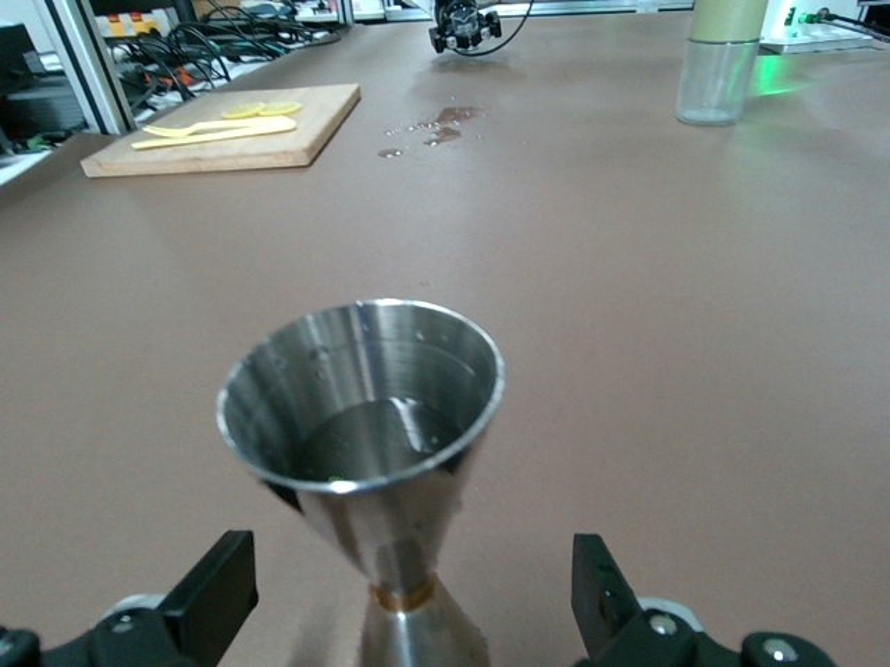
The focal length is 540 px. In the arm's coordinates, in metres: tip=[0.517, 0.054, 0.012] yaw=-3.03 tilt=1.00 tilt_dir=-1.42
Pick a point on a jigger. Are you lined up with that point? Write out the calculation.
Jigger: at (365, 445)
Where the gripper would land if lowered straight down: (416, 542)
Error right in the picture ≈ -0.003 m
Error up in the picture ≈ -0.017 m (as if seen from straight overhead; perspective puts the point's pixel above the landing spot)
Picture right, in the arm's axes = (cos(yaw), sin(yaw)) = (cos(-3.03), sin(-3.03)) = (-0.994, -0.111)
Picture up, in the arm's axes = (-sin(yaw), cos(yaw)) = (0.111, -0.994)
Move = error right · picture right + error up · picture up = -0.003 · (-0.994, -0.111) + (-0.017) · (0.111, -0.994) = (0.001, 0.017) m
Goal = tip + move = (0.517, 0.054) + (0.001, 0.017) = (0.518, 0.071) m
Length of the move = √(0.001² + 0.017²) = 0.017 m
Lined up (within 0.02 m)? 0.017 < 0.02, so yes
